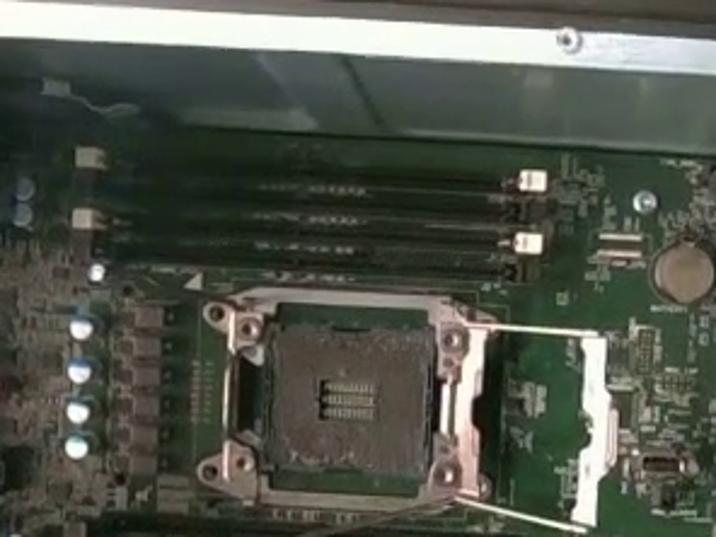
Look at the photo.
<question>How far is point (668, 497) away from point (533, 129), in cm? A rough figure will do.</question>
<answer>Approximately 14 cm.</answer>
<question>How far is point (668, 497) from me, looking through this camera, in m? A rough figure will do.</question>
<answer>Estimated at 0.32 m.</answer>
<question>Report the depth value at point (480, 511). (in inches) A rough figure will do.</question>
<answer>About 13 in from the camera.</answer>
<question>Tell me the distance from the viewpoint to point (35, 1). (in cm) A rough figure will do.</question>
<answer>Looks like 20 cm.</answer>
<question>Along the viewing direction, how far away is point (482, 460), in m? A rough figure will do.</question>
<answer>0.33 m or so.</answer>
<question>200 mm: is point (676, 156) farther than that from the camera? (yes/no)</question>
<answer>yes</answer>
